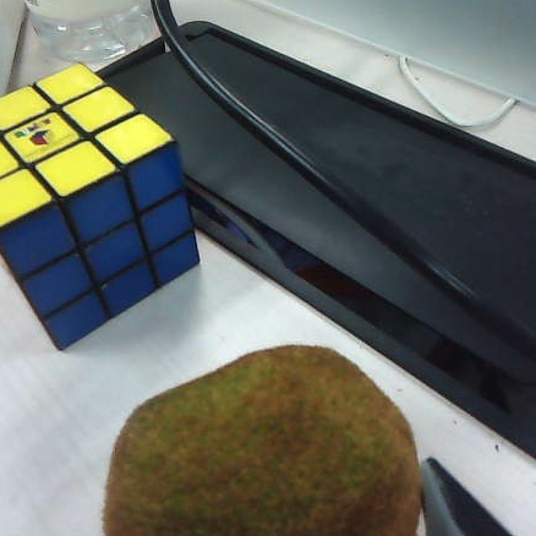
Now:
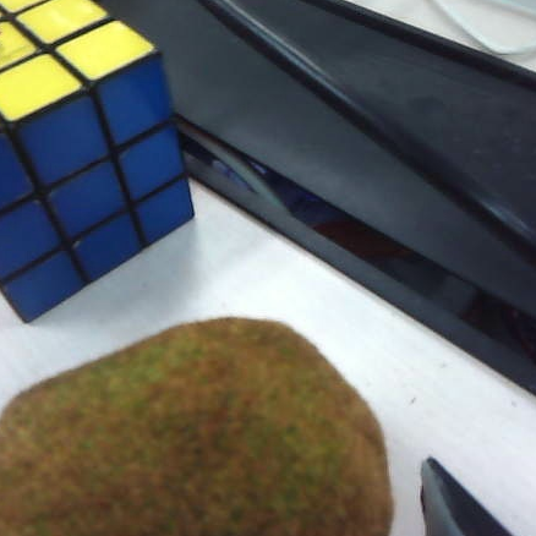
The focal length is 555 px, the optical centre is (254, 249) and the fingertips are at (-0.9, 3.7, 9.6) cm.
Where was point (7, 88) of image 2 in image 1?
[58, 169]
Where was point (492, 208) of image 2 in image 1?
[434, 268]
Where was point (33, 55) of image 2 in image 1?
[77, 142]
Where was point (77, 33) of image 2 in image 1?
[111, 124]
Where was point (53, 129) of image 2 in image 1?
[93, 201]
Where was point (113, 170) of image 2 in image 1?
[136, 229]
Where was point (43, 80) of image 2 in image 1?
[86, 162]
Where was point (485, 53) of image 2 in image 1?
[449, 125]
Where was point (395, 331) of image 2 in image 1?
[362, 360]
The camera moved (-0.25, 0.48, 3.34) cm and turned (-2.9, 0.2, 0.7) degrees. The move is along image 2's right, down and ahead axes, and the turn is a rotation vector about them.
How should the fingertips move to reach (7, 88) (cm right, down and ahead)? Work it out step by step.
Same point in image 1: (58, 169)
Lens distortion: small
Without the rotation = (58, 169) rotated by (2.9, -0.2, -0.7) degrees = (53, 142)
Disparity in y = 142 - 88 = 54 px
Pixels from centre = 142 - 249 = -107 px
Depth = (focal length * move down - pixels from centre * move ahead) / disparity = (555 * 0.48 - (-107) * 3.34) / 54 = (266.4 - (-357.38)) / 54 = 623.78 / 54 = 11.6 cm
Right of the camera = (x - centre x) * depth / focal length = (7 - 254) * 11.6 / 555 = -5.2 cm
Down from the camera = (y - centre y) * depth / focal length = (88 - 249) * 11.6 / 555 = -3.4 cm
Offset = (right, down, depth) - fingertips = (-5.2, -3.4, 11.6) - (-0.9, 3.7, 9.6) = (-4.3, -7.1, 2.0) cm
Between the fingers? no
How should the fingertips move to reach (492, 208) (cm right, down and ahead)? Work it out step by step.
Same point in image 1: (434, 268)
Lens distortion: small
Without the rotation = (434, 268) rotated by (2.9, -0.2, -0.7) degrees = (432, 238)
Disparity in x = 432 - 492 = -60 px
Pixels from centre = 432 - 254 = 178 px
Depth = (focal length * move right - pixels from centre * move ahead) / disparity = (555 * (-0.25) - 178 * 3.34) / (-60) = (-138.75 - 594.52) / (-60) = -733.27 / (-60) = 12.2 cm
Right of the camera = (x - centre x) * depth / focal length = (492 - 254) * 12.2 / 555 = 5.2 cm
Down from the camera = (y - centre y) * depth / focal length = (208 - 249) * 12.2 / 555 = -0.9 cm
Offset = (right, down, depth) - fingertips = (5.2, -0.9, 12.2) - (-0.9, 3.7, 9.6) = (6.1, -4.6, 2.6) cm
Between the fingers? no
